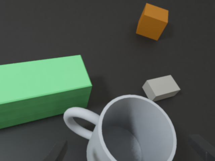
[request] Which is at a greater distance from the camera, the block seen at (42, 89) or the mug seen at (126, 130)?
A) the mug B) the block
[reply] A
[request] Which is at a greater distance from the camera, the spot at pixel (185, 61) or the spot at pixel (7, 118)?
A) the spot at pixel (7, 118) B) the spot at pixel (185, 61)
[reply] B
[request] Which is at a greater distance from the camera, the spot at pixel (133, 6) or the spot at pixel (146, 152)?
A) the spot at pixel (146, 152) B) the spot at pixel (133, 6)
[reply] B
